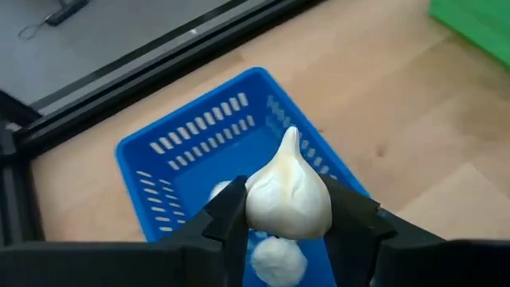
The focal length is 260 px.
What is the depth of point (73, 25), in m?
1.64
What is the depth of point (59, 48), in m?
1.56
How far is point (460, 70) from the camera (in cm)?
22.5
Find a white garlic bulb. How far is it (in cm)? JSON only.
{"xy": [288, 199], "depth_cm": 8.2}
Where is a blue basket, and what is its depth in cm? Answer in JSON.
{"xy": [211, 143], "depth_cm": 20.7}
